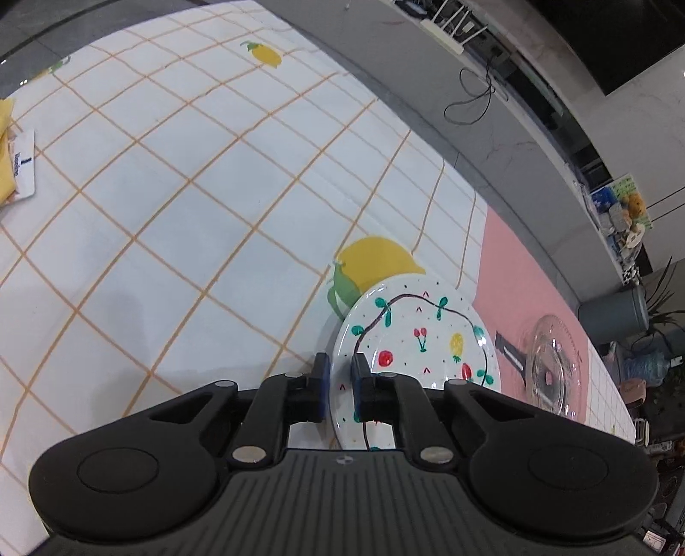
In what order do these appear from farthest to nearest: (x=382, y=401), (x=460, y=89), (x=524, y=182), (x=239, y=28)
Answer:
(x=524, y=182) → (x=460, y=89) → (x=239, y=28) → (x=382, y=401)

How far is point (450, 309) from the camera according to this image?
0.715 feet

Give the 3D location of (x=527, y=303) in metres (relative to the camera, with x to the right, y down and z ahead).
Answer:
(0.196, 0.019, 0.300)

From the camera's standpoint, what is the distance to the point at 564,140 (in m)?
1.139

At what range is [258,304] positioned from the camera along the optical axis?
0.524 feet

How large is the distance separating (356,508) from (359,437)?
4.50 inches

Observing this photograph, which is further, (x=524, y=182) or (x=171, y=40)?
(x=524, y=182)

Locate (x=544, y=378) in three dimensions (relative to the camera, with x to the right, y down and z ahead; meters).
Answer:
(0.208, 0.097, 0.274)

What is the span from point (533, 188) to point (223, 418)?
1.409 m

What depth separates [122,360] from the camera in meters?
0.116

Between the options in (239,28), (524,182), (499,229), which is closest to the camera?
(239,28)

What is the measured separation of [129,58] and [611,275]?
1847 millimetres

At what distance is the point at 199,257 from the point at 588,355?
1.689 feet

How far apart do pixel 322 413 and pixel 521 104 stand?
152.0 centimetres

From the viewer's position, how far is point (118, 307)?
4.82 inches

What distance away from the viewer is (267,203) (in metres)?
0.181

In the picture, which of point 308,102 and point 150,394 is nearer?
point 150,394

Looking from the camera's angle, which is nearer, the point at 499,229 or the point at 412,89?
the point at 499,229

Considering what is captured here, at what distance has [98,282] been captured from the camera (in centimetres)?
12.0

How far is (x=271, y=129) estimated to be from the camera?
202 millimetres

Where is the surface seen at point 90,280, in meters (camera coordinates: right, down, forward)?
(-0.121, -0.002, 0.118)

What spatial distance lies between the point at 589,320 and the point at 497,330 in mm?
1548

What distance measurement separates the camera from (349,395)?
15.7cm
